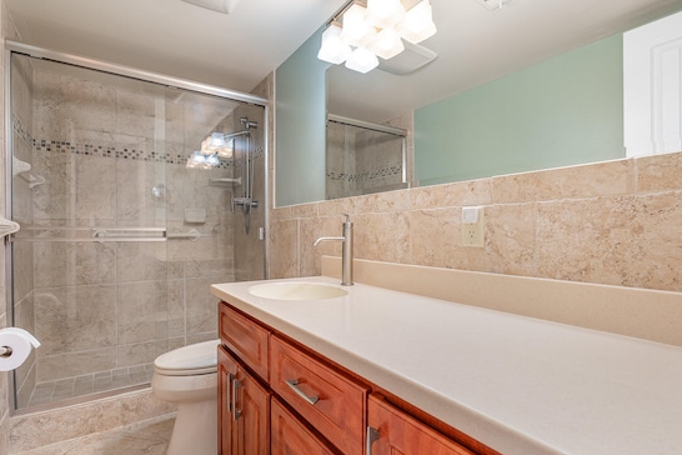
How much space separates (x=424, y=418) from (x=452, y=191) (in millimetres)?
751

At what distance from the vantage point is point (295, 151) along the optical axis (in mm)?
2184

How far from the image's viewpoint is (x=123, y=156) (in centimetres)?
252

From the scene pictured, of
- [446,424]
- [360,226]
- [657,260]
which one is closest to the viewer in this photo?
[446,424]

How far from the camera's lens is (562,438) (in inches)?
12.4

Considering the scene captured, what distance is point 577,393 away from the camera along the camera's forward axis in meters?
0.41

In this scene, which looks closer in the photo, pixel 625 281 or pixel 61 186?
pixel 625 281

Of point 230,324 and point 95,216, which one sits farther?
point 95,216

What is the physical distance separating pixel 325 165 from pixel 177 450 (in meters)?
1.53

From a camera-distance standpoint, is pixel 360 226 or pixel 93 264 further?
pixel 93 264

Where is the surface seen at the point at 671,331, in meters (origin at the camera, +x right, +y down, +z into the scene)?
(0.62, 0.19, 0.60)

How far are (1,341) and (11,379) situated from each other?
0.76 metres

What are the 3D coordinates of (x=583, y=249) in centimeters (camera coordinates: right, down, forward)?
(56, 5, 75)

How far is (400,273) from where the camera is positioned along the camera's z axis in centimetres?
121

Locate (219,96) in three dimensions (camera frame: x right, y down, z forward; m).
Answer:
(-0.84, -0.90, 2.40)

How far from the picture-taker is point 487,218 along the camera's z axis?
95cm

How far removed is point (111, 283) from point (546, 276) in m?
2.69

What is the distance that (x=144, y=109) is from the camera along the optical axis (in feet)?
8.34

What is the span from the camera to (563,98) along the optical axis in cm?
86

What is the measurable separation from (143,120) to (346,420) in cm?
269

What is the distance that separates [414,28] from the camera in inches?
51.6

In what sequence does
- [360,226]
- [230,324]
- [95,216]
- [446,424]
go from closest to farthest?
[446,424] → [230,324] → [360,226] → [95,216]

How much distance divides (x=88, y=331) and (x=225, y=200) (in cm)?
129
